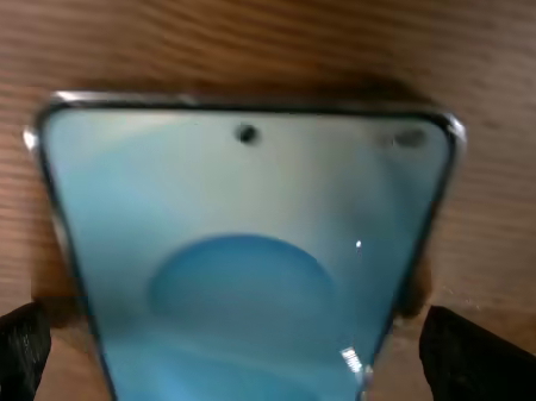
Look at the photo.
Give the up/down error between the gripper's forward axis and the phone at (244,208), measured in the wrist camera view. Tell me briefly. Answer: 3.6 cm up in the wrist view.
